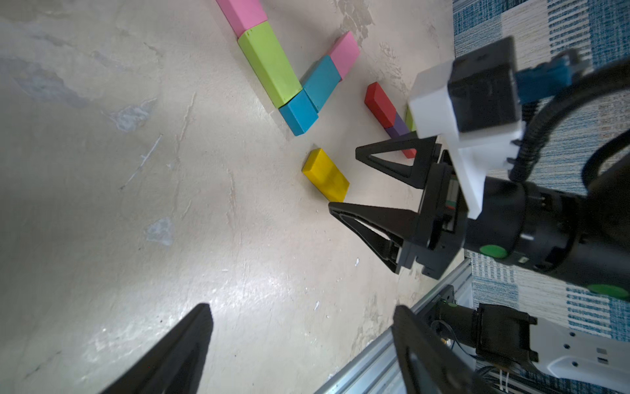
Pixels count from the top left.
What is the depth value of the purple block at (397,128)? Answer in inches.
13.3 in
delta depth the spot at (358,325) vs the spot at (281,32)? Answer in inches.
2.7 in
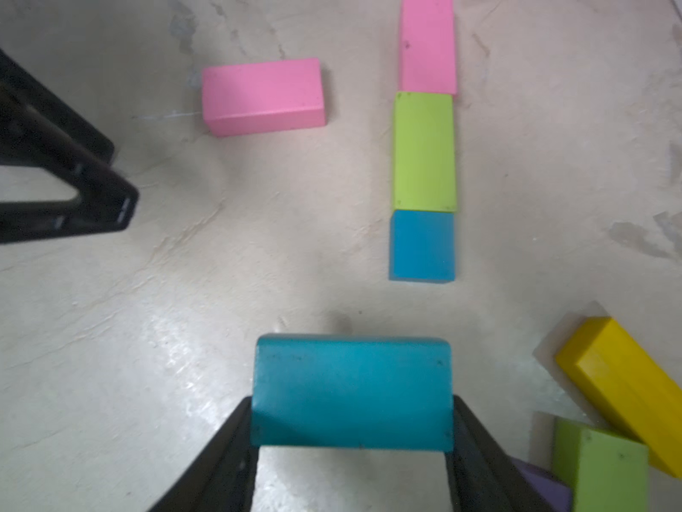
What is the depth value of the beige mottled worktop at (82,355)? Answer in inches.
5.5 in
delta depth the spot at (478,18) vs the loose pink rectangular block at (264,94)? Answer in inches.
1.1 in
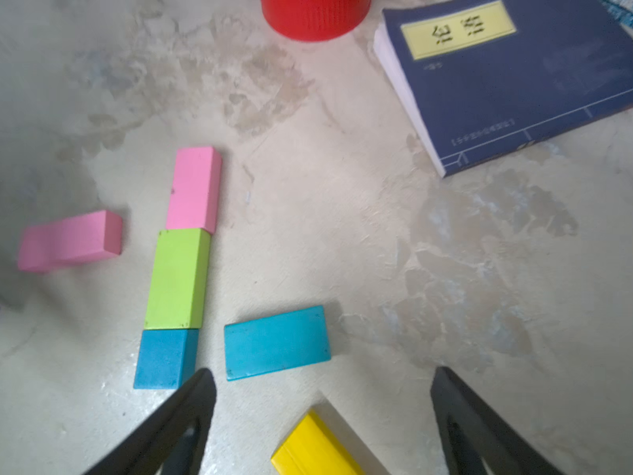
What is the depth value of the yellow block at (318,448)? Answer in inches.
5.6 in
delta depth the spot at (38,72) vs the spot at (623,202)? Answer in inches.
3.3 in
